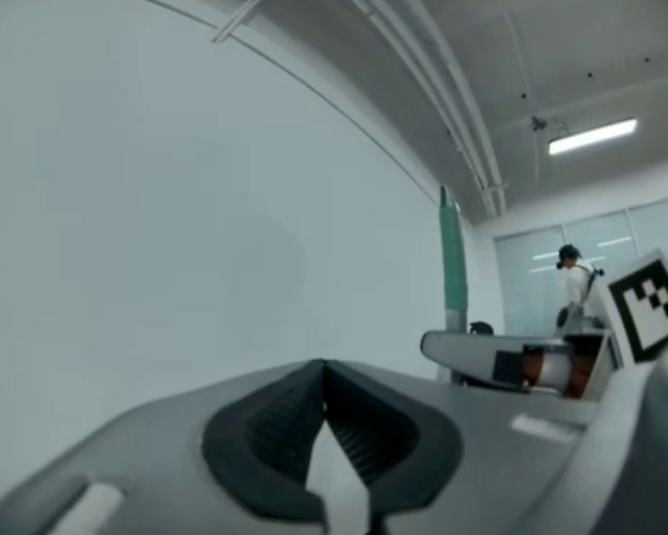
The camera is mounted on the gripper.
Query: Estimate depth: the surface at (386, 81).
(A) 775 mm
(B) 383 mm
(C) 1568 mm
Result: C
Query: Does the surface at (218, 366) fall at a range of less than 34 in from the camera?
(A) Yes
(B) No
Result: A
